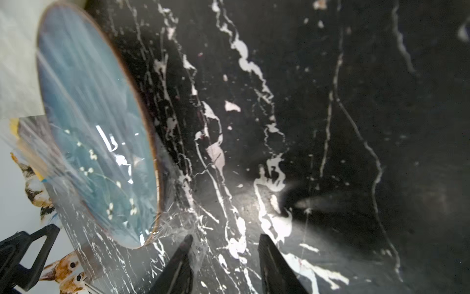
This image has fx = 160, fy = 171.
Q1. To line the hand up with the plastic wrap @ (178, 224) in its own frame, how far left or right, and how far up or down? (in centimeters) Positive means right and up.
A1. -5.2, -5.0

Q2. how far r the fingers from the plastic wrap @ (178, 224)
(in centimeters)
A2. 9.1

